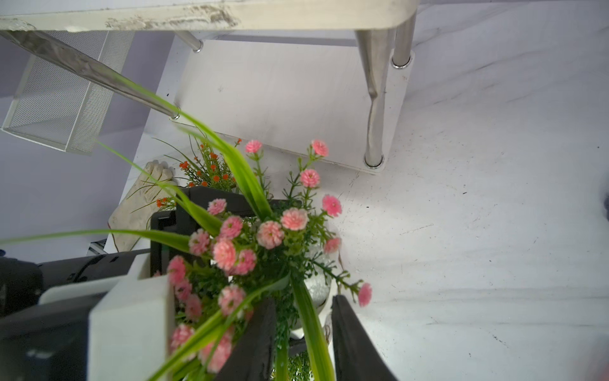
Q1. For this image, is the point at (222, 318) less than 20 centimetres away from the camera?
A1. yes

Q2. In this picture, how far from the camera is the point at (470, 156)?
A2. approx. 35.6 centimetres

Q3. How much distance separates the camera from the point at (172, 132)?
A3. approx. 59.3 centimetres

Q4. Work out how far the point at (52, 61) is from the camera's viewpoint.
A4. approx. 33.1 centimetres

Q5. What's the depth to the point at (69, 347)?
A5. approx. 6.4 centimetres

